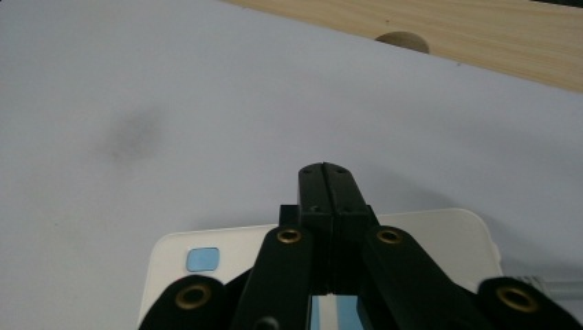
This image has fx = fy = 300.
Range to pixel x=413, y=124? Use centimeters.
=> Depth: 18.7cm.
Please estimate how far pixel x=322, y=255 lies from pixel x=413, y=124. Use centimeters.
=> Straight line: 13.8cm.
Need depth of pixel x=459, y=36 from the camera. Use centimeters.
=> I'd estimate 23.5cm.
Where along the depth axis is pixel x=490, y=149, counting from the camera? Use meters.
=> Roughly 0.168m from the viewpoint.
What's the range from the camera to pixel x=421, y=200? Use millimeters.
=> The depth is 165mm.
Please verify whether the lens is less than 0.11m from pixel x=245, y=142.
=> No.
